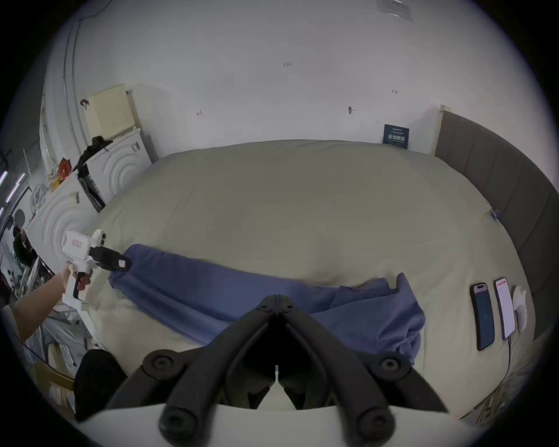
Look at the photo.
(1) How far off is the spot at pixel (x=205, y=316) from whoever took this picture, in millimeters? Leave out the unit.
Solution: 224
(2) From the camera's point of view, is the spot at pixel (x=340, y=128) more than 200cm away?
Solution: Nope.
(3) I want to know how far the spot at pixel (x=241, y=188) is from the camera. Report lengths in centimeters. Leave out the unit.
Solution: 50.5
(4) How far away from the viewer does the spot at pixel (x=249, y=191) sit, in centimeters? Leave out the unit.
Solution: 48.5
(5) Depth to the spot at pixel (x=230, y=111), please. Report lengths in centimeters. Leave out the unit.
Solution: 87.2
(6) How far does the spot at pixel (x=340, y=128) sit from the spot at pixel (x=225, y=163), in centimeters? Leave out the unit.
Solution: 68.6
